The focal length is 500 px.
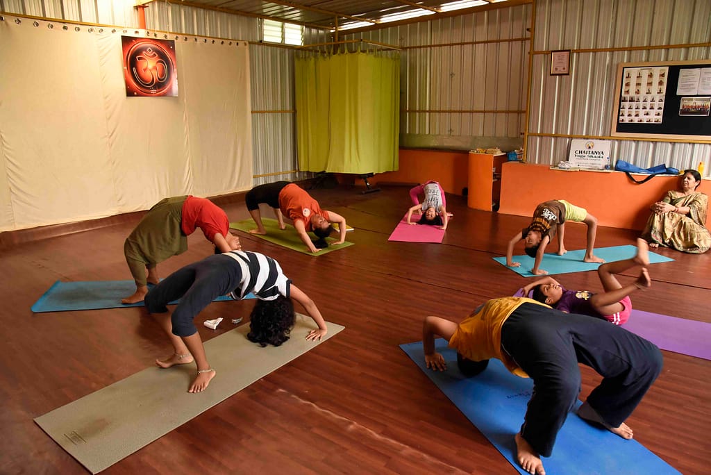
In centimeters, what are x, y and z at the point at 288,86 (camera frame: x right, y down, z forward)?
(-138, -312, 1035)

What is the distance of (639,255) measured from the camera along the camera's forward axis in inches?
112

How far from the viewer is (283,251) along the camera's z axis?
629 cm

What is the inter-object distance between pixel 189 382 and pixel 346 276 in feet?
7.73

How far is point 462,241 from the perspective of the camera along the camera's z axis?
6.72m

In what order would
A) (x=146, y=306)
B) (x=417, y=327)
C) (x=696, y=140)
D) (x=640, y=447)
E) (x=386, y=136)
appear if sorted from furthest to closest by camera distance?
(x=386, y=136) > (x=696, y=140) > (x=417, y=327) > (x=146, y=306) > (x=640, y=447)

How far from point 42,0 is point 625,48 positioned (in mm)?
7973

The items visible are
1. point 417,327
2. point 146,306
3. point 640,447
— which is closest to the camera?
point 640,447

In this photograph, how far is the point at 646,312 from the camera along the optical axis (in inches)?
173

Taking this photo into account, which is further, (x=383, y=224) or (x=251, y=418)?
(x=383, y=224)

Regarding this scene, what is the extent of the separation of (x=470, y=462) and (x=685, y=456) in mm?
1149

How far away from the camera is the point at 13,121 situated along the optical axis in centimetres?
644

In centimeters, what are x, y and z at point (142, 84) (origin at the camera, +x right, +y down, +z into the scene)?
(-325, -234, 764)

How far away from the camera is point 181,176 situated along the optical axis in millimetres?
8445

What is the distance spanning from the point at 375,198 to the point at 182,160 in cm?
356

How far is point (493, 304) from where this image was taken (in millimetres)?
2857

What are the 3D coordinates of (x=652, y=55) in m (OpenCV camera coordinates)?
(4.11, -2.52, 6.93)

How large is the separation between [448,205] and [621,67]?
340cm

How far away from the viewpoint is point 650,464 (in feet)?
8.46

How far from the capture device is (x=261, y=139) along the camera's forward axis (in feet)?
32.7

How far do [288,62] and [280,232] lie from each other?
4.73 m

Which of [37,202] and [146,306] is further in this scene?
[37,202]

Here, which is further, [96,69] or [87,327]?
[96,69]
